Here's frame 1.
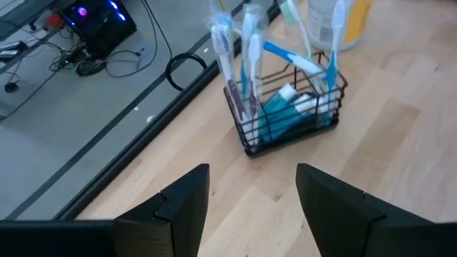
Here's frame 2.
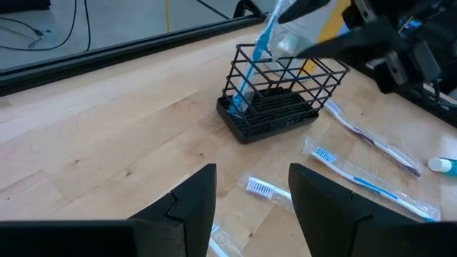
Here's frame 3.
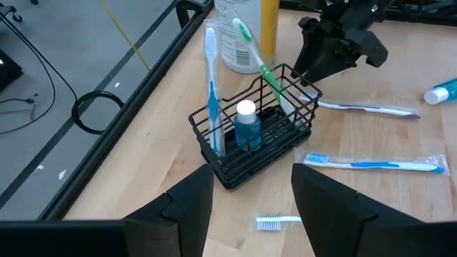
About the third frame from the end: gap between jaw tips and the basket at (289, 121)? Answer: 24.6 centimeters
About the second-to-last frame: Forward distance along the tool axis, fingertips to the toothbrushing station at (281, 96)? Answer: 25.4 centimeters
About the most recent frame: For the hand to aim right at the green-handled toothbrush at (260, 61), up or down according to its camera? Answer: up
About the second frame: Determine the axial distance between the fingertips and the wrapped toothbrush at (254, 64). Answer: 19.2 centimeters
